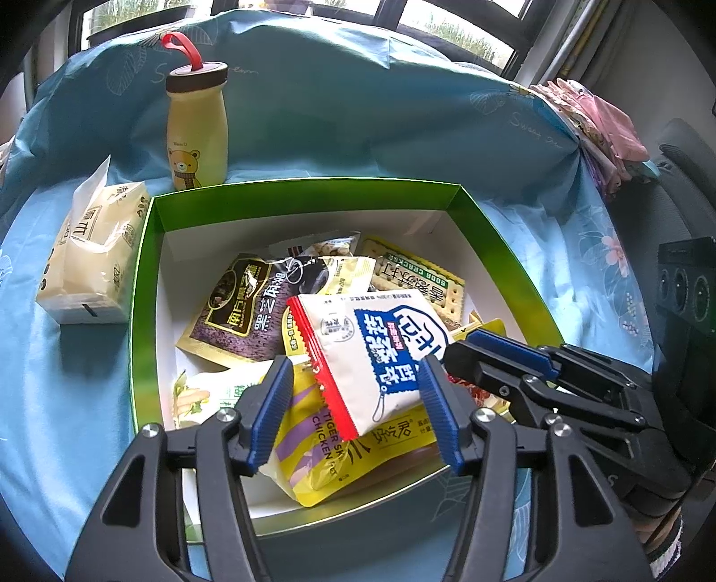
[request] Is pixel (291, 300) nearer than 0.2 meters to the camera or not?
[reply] Yes
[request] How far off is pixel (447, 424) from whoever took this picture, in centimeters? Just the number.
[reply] 7.3
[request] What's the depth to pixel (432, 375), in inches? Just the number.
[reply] 3.8
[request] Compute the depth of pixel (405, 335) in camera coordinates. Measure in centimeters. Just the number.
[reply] 13.5
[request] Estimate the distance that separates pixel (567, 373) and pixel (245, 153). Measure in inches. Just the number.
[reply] 15.1
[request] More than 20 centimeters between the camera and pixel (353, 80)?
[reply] Yes
